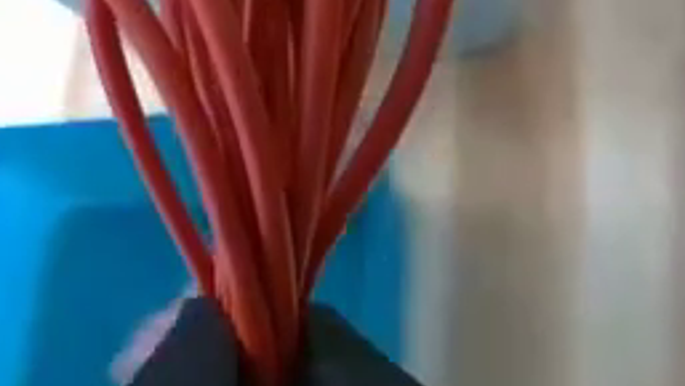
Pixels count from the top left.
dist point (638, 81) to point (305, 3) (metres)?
0.259 metres
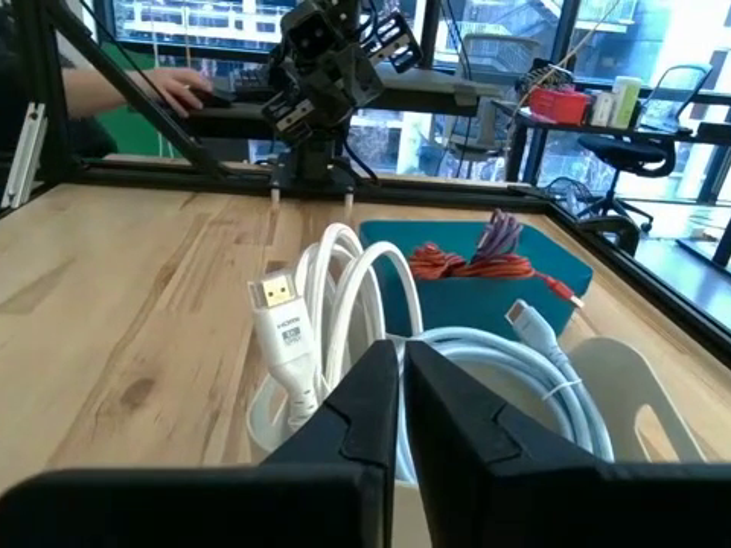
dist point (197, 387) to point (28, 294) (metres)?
0.204 metres
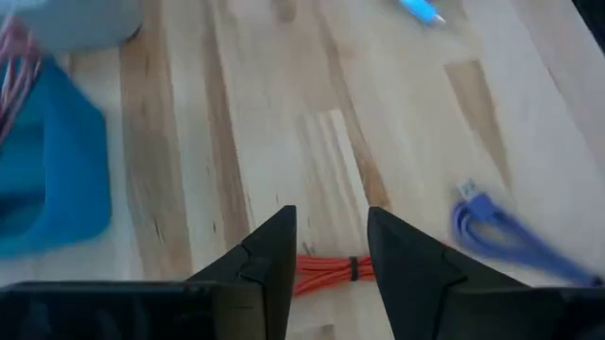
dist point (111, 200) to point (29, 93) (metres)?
0.086 metres
